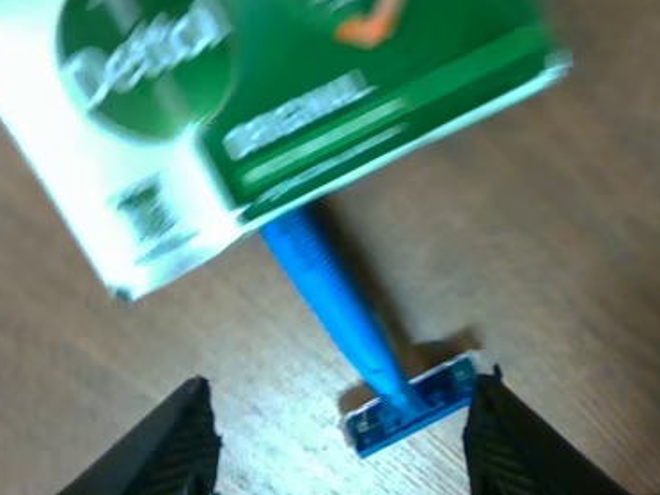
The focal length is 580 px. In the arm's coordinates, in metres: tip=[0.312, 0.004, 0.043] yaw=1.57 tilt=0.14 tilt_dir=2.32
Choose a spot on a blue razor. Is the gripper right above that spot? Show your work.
Blue razor: at (412, 403)
Spot straight below the gripper: (324, 291)
Offset right in the image ≈ 0.023 m
Offset up in the image ≈ -0.036 m
Image right, in the arm's axes = (cos(yaw), sin(yaw)) = (cos(1.57), sin(1.57)) = (0.001, 1.000)
Image up, in the arm's axes = (-sin(yaw), cos(yaw)) = (-1.000, 0.001)
Move = offset right × image right + offset up × image up = 0.023 × (0.001, 1.000) + (-0.036) × (-1.000, 0.001) = (0.036, 0.023) m
Goal = tip + move = (0.312, 0.004) + (0.036, 0.023) = (0.348, 0.027) m
Distance to move = √(0.036² + 0.023²) = 0.043 m
Lined up (within 0.02 m)? 0.043 ≥ 0.02, so no
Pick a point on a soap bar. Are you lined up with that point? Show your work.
Soap bar: at (251, 43)
Spot straight below the gripper: (324, 291)
Offset right in the image ≈ -0.012 m
Offset up in the image ≈ 0.057 m
Image right, in the arm's axes = (cos(yaw), sin(yaw)) = (cos(1.57), sin(1.57)) = (0.001, 1.000)
Image up, in the arm's axes = (-sin(yaw), cos(yaw)) = (-1.000, 0.001)
Move = offset right × image right + offset up × image up = -0.012 × (0.001, 1.000) + 0.057 × (-1.000, 0.001) = (-0.057, -0.012) m
Goal = tip + move = (0.312, 0.004) + (-0.057, -0.012) = (0.255, -0.008) m
Distance to move = √((-0.057)² + (-0.012)²) = 0.058 m
Lined up (within 0.02 m)? 0.058 ≥ 0.02, so no
